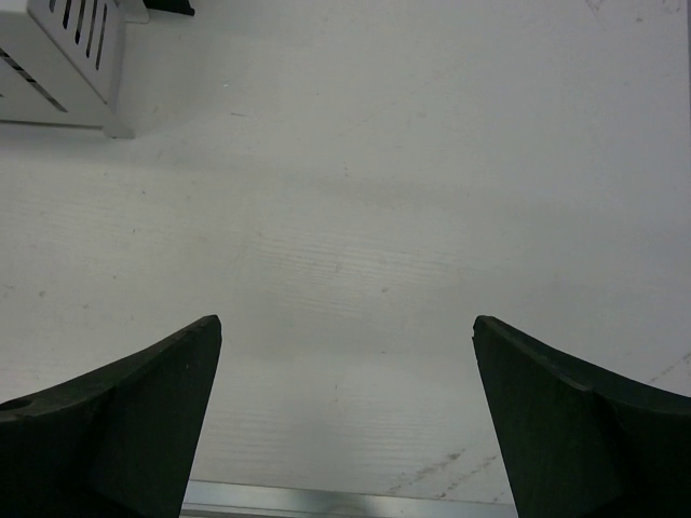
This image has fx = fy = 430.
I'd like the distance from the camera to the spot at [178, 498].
11.3 centimeters.

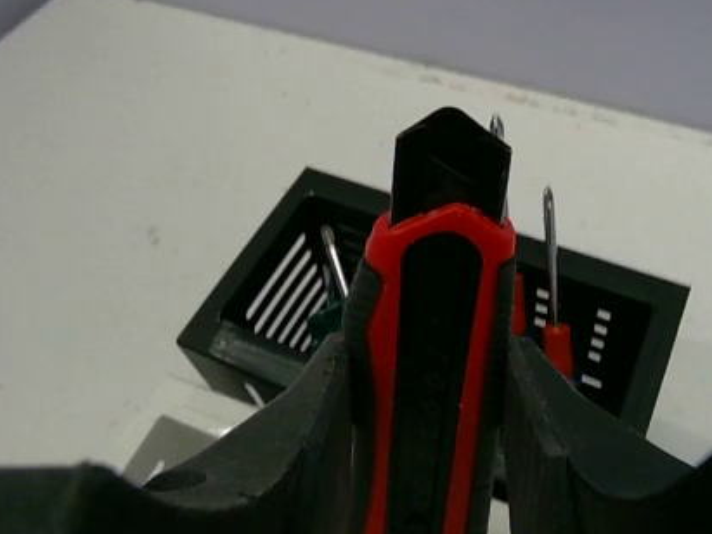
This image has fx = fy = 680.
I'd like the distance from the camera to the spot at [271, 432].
9.5 centimeters.

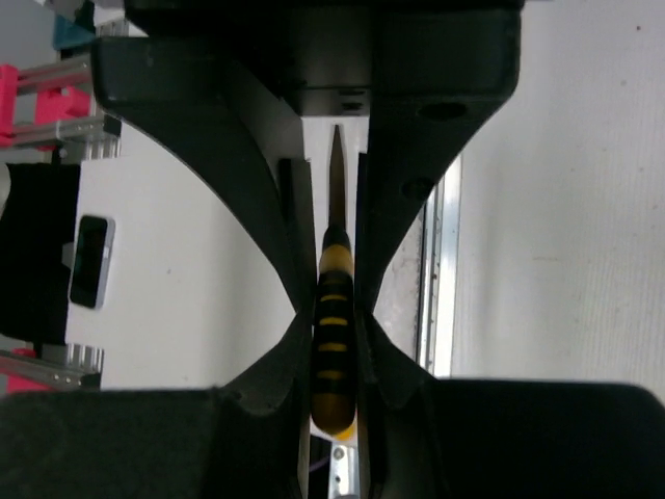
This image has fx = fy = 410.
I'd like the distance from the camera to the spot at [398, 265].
45.7 centimeters.

